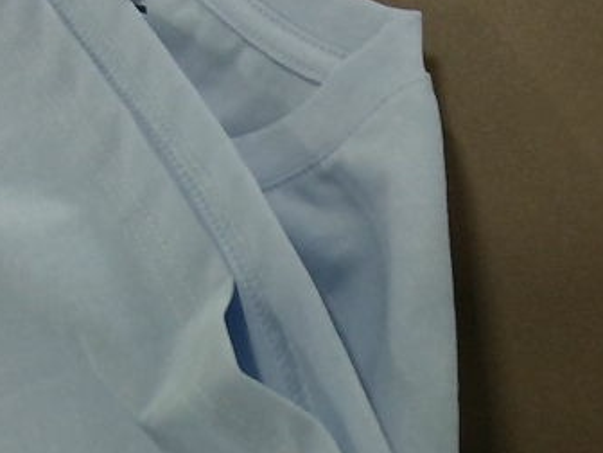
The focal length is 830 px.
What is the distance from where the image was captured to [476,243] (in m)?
0.202

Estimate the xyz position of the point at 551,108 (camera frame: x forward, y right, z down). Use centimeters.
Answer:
(20.2, 6.0, -2.8)

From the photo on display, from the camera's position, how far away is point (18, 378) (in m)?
0.242

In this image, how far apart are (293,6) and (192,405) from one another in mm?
112

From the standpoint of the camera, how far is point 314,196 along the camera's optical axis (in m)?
0.220

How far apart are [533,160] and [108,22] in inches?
5.32

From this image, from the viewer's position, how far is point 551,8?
0.207 metres

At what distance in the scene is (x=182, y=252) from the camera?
0.229 m

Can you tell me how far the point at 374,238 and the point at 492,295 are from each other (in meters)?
0.033

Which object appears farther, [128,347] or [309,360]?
[128,347]

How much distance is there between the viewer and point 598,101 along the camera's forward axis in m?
0.198

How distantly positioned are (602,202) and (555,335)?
0.107 feet

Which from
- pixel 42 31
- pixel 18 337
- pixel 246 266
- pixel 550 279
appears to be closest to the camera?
pixel 550 279

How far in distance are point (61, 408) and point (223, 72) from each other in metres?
0.106

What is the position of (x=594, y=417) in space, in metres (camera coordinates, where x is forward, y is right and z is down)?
(0.184, 0.066, 0.043)

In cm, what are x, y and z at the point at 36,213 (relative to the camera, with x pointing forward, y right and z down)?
(25.0, -7.9, -0.4)

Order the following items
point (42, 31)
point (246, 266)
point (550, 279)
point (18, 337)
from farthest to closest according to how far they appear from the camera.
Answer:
point (42, 31) > point (18, 337) > point (246, 266) > point (550, 279)

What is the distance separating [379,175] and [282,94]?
3.7cm

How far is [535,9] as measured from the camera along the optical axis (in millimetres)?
208

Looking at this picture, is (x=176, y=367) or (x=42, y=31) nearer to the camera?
(x=176, y=367)

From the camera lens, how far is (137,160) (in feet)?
0.791

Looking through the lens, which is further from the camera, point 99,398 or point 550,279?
point 99,398

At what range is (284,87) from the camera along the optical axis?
0.230m
